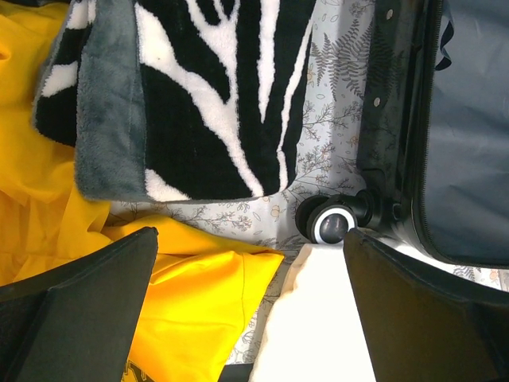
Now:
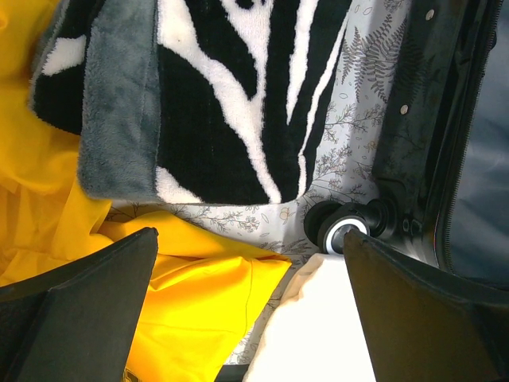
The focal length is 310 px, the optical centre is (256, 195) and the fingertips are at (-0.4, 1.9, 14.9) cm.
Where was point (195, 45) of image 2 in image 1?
[173, 61]
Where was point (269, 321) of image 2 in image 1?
[269, 317]
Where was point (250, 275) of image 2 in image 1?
[242, 267]
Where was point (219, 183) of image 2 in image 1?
[203, 180]
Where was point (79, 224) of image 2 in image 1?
[77, 223]
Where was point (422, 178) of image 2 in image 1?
[397, 162]
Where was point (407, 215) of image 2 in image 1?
[388, 199]
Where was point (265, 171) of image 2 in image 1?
[245, 167]
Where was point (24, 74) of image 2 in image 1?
[28, 99]
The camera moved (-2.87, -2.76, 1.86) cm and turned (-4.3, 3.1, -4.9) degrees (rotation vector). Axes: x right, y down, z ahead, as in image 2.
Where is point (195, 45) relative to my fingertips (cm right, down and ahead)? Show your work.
Same point in image 1: (173, 61)
Lens distortion: small
With the camera's turn undone = (173, 61) rotated by (4.3, -3.1, 4.9) degrees = (165, 22)
Disparity in x = 165 - 195 = -30 px
Pixels from centre = 165 - 256 = -91 px
Depth = (focal length * move right - pixels from centre * move ahead) / disparity = (310 * (-2.87) - (-91) * 1.86) / (-30) = (-889.7 - (-169.26)) / (-30) = -720.44 / (-30) = 24.0 cm
Right of the camera = (x - centre x) * depth / focal length = (195 - 256) * 24.0 / 310 = -4.7 cm
Down from the camera = (y - centre y) * depth / focal length = (45 - 195) * 24.0 / 310 = -11.6 cm
Offset = (right, down, depth) - fingertips = (-4.7, -11.6, 24.0) - (-0.4, 1.9, 14.9) = (-4.3, -13.5, 9.1) cm
Between the fingers? no
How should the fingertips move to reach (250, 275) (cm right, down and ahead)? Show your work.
Same point in image 1: (242, 267)
Lens distortion: small
With the camera's turn undone = (242, 267) rotated by (4.3, -3.1, 4.9) degrees = (220, 241)
Disparity in y = 241 - 275 = -34 px
Pixels from centre = 241 - 195 = 46 px
Depth = (focal length * move down - pixels from centre * move ahead) / disparity = (310 * (-2.76) - 46 * 1.86) / (-34) = (-855.6 - 85.56) / (-34) = -941.16 / (-34) = 27.7 cm
Right of the camera = (x - centre x) * depth / focal length = (250 - 256) * 27.7 / 310 = -0.5 cm
Down from the camera = (y - centre y) * depth / focal length = (275 - 195) * 27.7 / 310 = 7.1 cm
Offset = (right, down, depth) - fingertips = (-0.5, 7.1, 27.7) - (-0.4, 1.9, 14.9) = (-0.1, 5.2, 12.8) cm
Between the fingers? no
